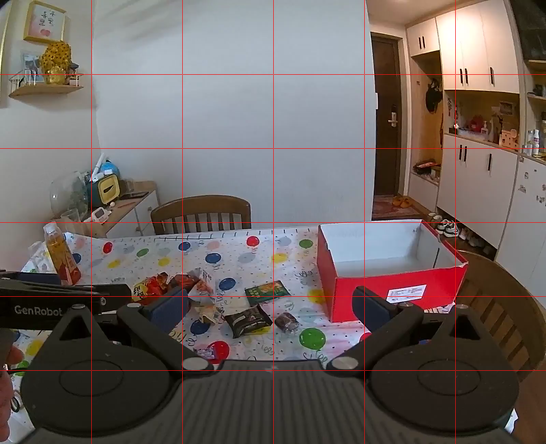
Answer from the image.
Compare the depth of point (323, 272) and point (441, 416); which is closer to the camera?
point (441, 416)
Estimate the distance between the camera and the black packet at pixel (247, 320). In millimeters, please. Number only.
430
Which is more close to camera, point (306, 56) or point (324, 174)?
point (306, 56)
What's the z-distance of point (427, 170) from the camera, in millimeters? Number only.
2531
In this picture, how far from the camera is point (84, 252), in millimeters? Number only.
694
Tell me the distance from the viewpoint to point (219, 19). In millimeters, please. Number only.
1004
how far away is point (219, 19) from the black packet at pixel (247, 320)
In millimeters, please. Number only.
1415
